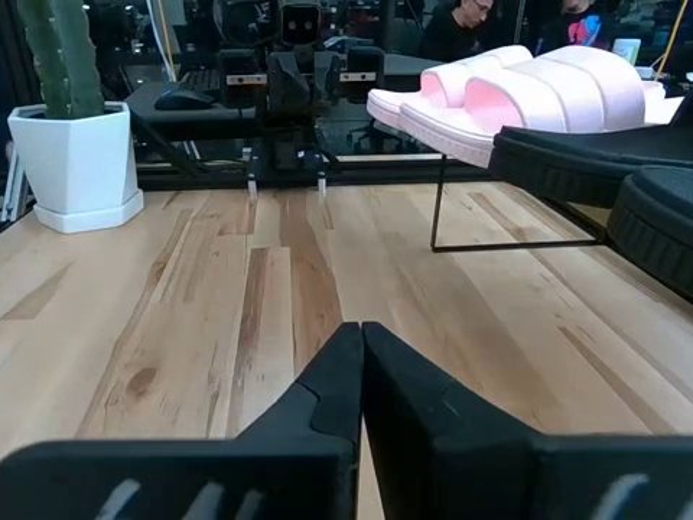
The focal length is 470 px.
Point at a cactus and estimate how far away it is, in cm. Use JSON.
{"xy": [49, 48], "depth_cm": 51.9}
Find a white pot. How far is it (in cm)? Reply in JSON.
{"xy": [75, 156], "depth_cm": 53.5}
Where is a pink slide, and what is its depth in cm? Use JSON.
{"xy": [573, 91], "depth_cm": 25.4}
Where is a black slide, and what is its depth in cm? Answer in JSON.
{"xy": [569, 166], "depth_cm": 20.6}
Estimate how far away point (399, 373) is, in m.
0.08
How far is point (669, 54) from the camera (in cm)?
246.7
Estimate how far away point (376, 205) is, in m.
0.66
